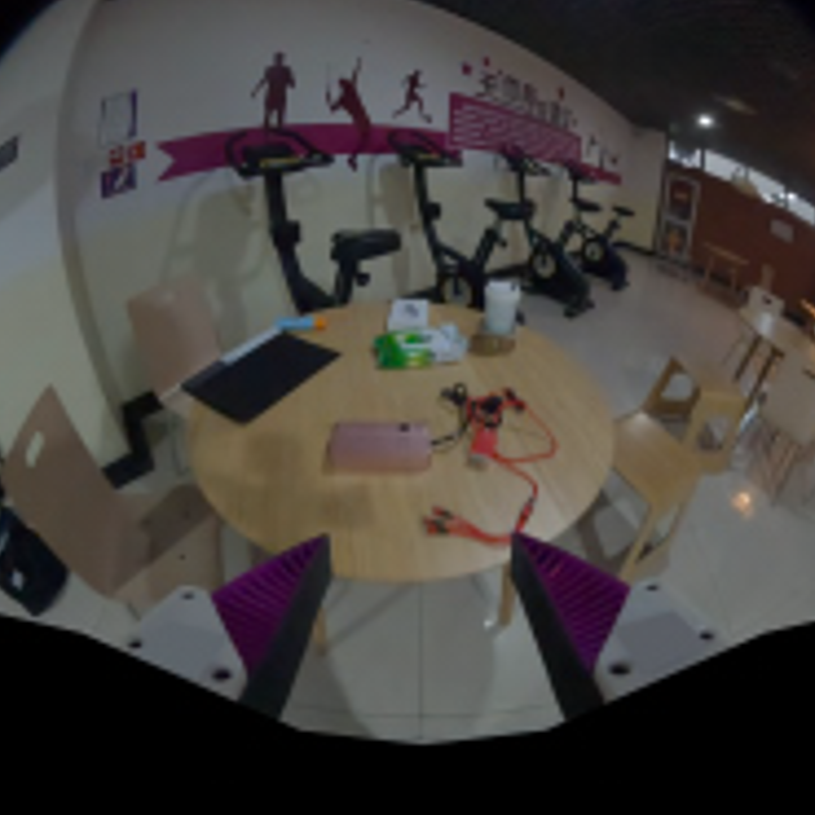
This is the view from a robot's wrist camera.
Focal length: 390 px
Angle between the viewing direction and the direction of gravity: 52°
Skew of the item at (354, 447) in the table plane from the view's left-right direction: 1°
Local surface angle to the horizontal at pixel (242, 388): 4°
